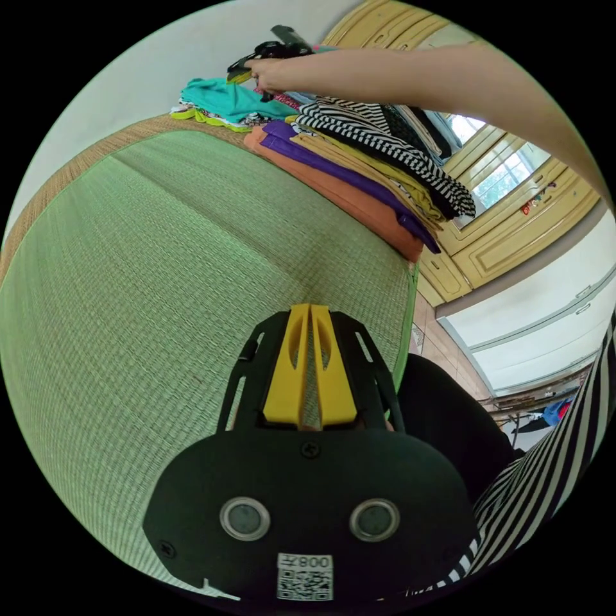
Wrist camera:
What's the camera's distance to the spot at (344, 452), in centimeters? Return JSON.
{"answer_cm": 4.6}
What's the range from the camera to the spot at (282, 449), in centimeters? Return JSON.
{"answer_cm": 4.7}
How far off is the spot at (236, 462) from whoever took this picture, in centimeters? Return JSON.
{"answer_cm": 4.2}
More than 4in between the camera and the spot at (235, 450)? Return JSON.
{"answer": false}
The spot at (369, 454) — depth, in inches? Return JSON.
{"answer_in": 1.7}
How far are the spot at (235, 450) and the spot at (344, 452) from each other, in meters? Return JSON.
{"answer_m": 0.034}
